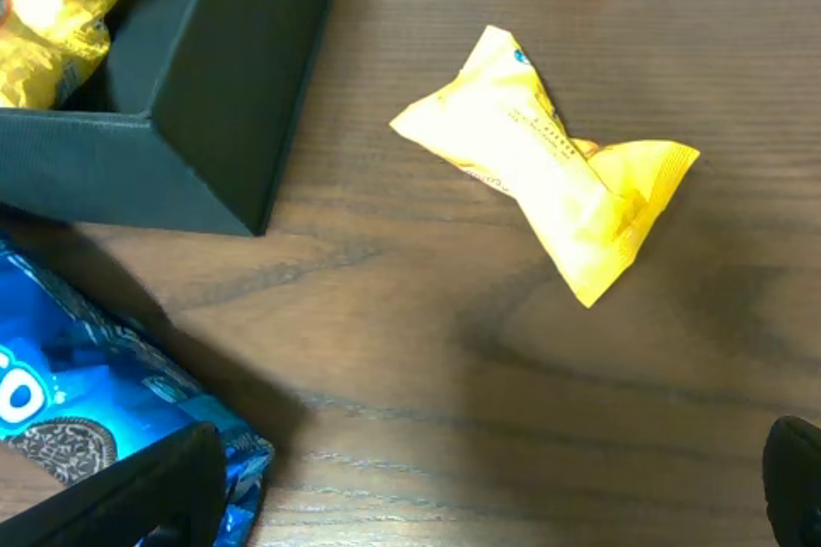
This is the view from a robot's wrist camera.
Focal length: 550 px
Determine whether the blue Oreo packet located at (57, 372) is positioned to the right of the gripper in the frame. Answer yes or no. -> No.
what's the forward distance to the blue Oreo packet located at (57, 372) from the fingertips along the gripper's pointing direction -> Around 65 millimetres.
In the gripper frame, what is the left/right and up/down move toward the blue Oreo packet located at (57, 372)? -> 131 millimetres to the left / 29 millimetres down.
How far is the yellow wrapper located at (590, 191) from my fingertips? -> Around 113 millimetres.
